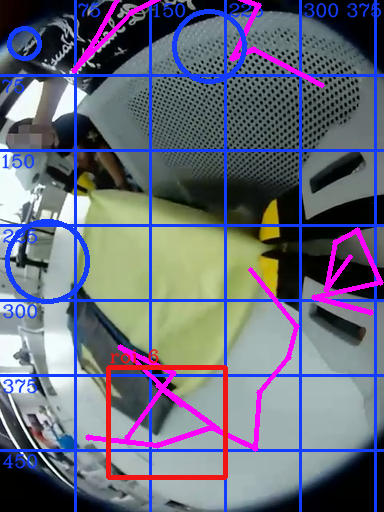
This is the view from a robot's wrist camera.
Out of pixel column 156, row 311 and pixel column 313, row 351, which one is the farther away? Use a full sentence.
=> As for pixel column 156, row 311 and pixel column 313, row 351, the farther away is pixel column 156, row 311.
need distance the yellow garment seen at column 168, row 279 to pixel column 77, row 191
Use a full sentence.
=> Going straight from the yellow garment seen at column 168, row 279 to pixel column 77, row 191 covers 0.269 m.
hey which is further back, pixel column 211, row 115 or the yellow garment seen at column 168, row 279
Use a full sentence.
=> Of pixel column 211, row 115 and the yellow garment seen at column 168, row 279, the one farther from the camera is the yellow garment seen at column 168, row 279.
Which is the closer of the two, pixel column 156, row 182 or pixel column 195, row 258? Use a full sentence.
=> Comparing how far pixel column 156, row 182 and pixel column 195, row 258 are from the camera, the nearer is pixel column 195, row 258.
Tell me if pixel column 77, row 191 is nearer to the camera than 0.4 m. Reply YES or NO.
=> YES
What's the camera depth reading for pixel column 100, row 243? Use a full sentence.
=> The distance from the camera to pixel column 100, row 243 comes out to 0.277 m.
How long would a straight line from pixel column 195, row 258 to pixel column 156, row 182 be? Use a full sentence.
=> Pixel column 156, row 182 lies at a distance from pixel column 195, row 258 of about 0.109 m.
